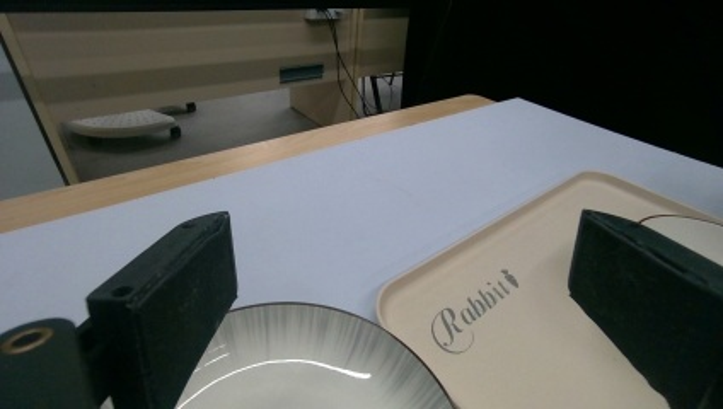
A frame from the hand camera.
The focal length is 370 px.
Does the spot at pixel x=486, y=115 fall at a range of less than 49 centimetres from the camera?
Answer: No
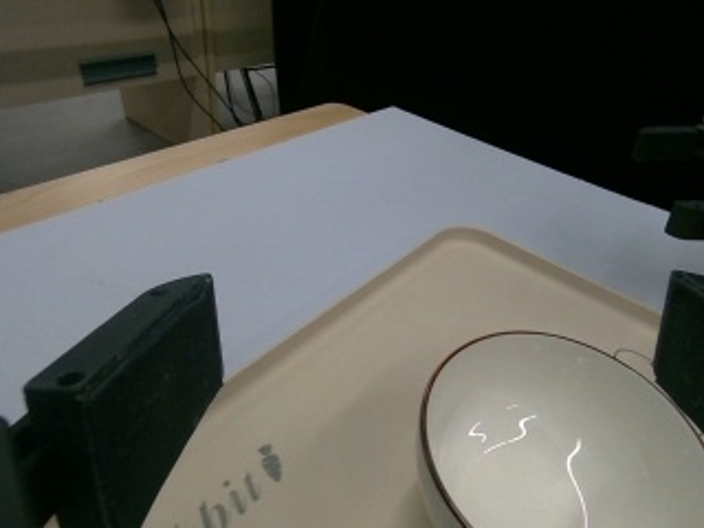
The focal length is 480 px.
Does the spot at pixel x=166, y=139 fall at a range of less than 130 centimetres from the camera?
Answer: No
